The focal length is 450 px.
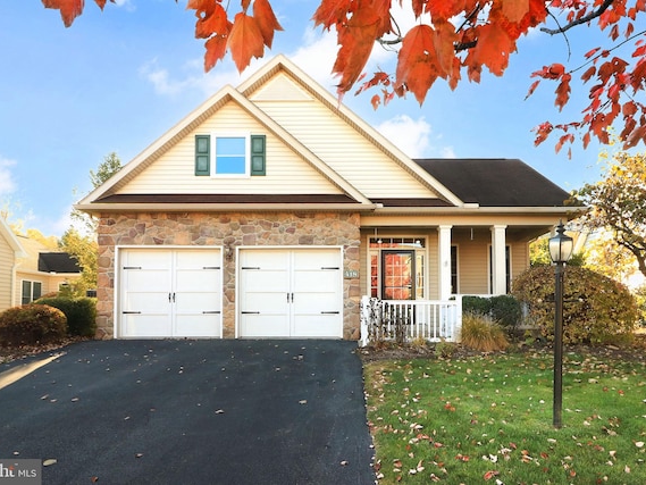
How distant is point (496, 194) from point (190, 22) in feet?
37.0

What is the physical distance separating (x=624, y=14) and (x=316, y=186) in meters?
7.86

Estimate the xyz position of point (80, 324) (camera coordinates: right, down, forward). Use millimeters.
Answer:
(-6050, 2036, 11335)

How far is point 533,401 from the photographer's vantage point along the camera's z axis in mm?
5963

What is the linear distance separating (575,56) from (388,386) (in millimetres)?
4985

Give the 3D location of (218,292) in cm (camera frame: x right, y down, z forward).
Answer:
(-249, 119, 1081)

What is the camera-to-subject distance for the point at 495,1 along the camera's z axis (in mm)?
1820

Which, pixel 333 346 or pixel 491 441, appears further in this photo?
pixel 333 346

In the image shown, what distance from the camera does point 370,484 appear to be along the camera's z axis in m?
4.06

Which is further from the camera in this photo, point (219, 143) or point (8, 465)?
point (219, 143)

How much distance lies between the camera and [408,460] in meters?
4.36

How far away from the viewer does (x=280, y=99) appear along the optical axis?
40.8ft

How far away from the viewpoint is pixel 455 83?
2.30 meters

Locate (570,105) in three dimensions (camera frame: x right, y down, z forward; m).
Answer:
(2.11, -1.17, 3.86)

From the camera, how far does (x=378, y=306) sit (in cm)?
981

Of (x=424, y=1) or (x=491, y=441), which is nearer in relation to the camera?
(x=424, y=1)

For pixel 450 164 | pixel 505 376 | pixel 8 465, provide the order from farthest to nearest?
pixel 450 164 → pixel 505 376 → pixel 8 465

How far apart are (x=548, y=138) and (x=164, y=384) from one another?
6.40m

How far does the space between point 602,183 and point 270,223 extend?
784 centimetres

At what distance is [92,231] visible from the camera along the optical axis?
22.8 metres

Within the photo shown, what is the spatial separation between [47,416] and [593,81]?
23.6 feet

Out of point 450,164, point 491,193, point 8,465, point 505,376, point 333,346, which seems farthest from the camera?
point 450,164

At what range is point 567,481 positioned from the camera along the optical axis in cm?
395
